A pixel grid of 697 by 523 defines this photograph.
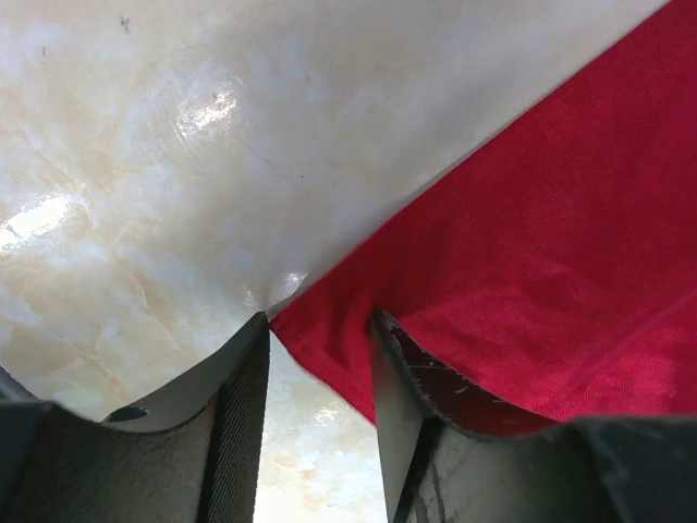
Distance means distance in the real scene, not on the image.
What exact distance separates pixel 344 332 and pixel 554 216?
0.231 feet

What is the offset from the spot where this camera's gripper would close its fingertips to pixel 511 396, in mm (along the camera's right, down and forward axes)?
(66, 28, 20)

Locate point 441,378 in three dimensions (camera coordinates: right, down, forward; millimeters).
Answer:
(18, 23, 92)

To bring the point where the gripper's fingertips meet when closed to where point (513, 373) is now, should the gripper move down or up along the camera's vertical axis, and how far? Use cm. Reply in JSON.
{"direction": "down", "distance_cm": 1.9}

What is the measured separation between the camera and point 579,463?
0.104ft

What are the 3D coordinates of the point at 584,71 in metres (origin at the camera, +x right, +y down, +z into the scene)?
(0.055, -0.045, 0.113)

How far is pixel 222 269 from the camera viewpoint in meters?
0.140

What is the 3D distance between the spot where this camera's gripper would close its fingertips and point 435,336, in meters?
0.037

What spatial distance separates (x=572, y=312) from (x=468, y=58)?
0.085m

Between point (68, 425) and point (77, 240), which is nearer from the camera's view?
point (68, 425)

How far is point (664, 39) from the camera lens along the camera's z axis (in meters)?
0.110

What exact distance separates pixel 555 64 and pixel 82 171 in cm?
12.3

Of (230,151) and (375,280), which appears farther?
(375,280)

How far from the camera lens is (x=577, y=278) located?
5.66 inches

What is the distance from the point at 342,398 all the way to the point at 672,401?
0.386ft

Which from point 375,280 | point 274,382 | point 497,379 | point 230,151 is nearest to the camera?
point 274,382

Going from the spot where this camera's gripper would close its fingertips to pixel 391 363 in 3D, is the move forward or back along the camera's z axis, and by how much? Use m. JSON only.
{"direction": "back", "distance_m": 0.045}

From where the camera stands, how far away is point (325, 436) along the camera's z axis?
0.180 m

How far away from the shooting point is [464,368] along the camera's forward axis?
0.161 m

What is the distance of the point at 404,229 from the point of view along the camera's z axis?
134 mm

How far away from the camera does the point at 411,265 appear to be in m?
0.140

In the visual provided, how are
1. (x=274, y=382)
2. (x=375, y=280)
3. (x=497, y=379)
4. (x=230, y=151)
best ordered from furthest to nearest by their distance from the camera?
(x=497, y=379), (x=375, y=280), (x=230, y=151), (x=274, y=382)

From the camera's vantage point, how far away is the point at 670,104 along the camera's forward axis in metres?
0.118

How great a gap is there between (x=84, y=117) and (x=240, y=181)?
4.2 centimetres

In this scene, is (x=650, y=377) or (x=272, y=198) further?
(x=650, y=377)

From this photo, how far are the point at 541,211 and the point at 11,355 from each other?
0.177 metres

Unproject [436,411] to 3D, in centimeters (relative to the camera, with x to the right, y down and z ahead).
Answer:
(1.4, 2.3, 7.5)
